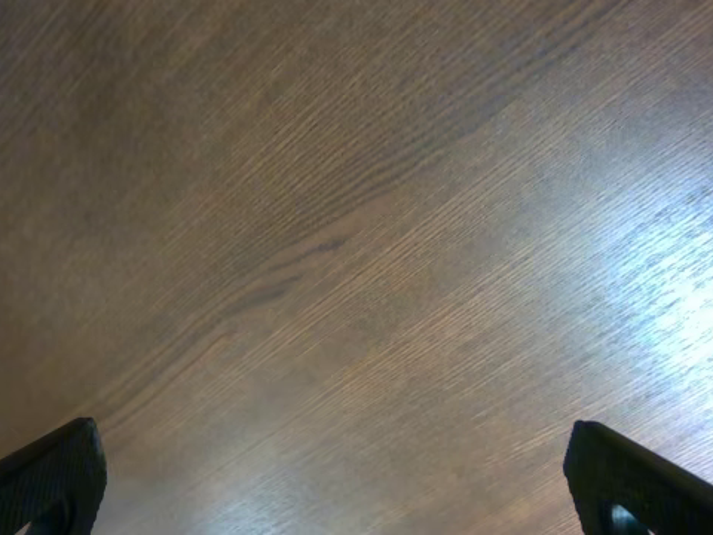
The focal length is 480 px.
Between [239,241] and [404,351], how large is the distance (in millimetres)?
124

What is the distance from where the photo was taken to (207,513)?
36.1 cm

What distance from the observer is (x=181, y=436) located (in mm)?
340

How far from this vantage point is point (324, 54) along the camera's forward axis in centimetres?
25.5

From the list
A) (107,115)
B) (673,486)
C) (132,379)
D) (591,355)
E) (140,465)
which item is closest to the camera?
(673,486)

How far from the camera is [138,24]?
0.256 m

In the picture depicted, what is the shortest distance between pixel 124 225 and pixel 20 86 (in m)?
0.097

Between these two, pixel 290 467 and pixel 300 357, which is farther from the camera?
pixel 290 467

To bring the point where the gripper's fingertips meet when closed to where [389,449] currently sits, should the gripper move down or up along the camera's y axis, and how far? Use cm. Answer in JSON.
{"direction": "down", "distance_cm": 9.0}

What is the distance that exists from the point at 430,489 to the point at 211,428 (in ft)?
0.523

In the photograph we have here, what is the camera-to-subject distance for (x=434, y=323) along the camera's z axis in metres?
0.300

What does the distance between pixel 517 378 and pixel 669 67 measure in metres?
0.190

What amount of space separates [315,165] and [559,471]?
0.258 meters

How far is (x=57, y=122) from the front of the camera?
275 millimetres

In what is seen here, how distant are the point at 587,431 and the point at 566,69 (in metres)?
0.218

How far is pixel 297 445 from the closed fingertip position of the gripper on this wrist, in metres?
0.259

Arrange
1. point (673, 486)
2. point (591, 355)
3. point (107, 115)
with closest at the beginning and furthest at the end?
point (673, 486) < point (107, 115) < point (591, 355)

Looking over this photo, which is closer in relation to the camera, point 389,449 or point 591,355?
point 591,355

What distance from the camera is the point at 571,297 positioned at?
289 millimetres

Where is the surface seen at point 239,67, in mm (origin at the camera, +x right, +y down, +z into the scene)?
(-64, -109, 260)

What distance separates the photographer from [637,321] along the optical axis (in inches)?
11.46

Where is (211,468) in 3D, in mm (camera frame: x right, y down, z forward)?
(-106, 147, 347)

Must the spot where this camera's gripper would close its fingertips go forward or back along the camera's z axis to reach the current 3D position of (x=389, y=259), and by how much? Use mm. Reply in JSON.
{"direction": "forward", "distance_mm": 194}

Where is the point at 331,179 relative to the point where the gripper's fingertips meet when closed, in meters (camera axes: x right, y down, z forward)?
(-0.010, -0.085, 0.181)

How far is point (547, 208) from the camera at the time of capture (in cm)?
27.3

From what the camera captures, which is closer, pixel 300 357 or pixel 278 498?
pixel 300 357

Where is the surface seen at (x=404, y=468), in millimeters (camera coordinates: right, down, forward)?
(33, 140, 336)
